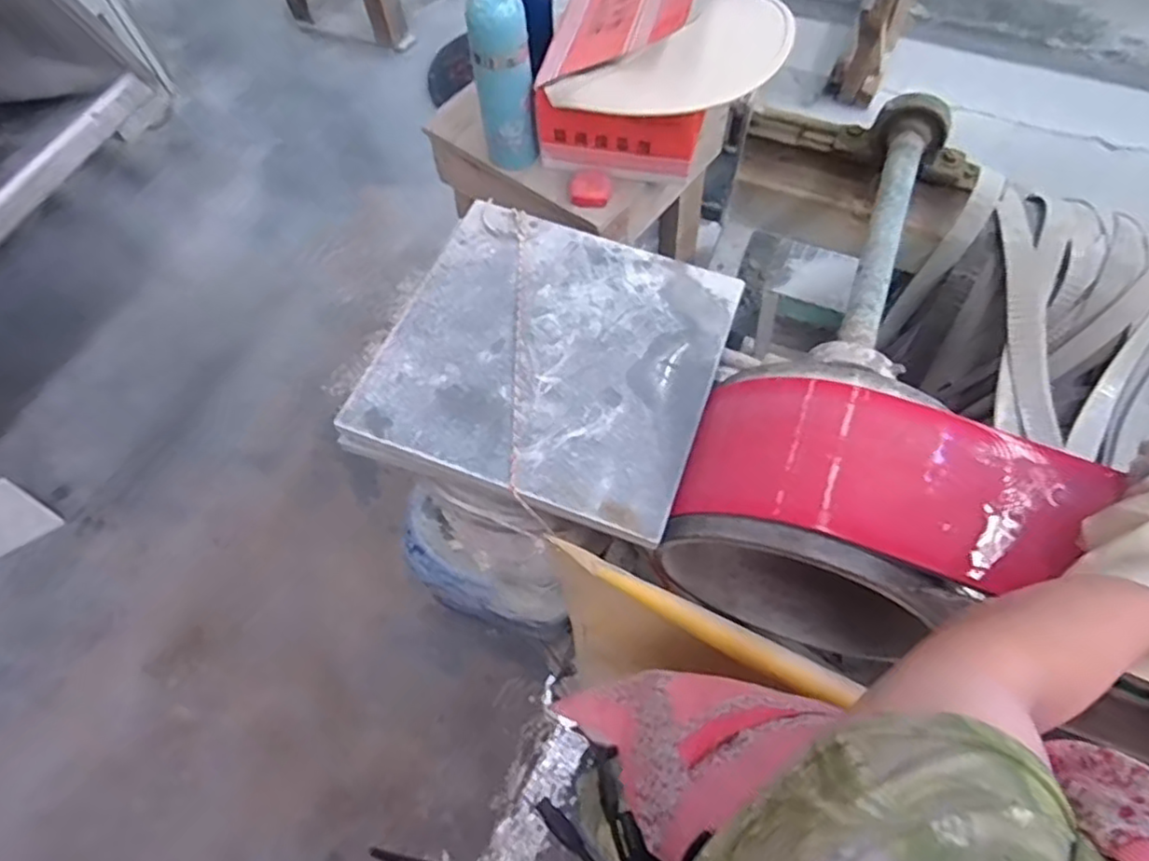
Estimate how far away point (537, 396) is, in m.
0.659
